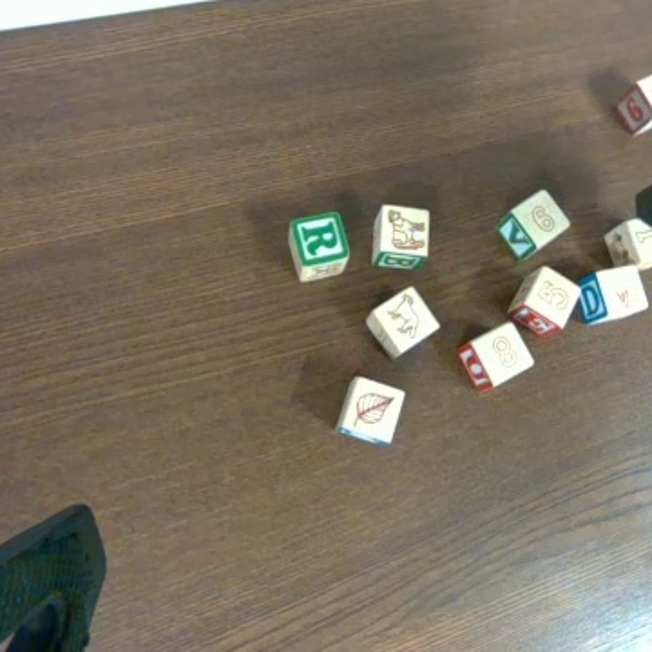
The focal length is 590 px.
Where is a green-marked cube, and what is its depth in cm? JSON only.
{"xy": [317, 243], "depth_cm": 34.7}
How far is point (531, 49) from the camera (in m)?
0.448
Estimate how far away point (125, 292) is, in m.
0.350
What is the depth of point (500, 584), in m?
0.356
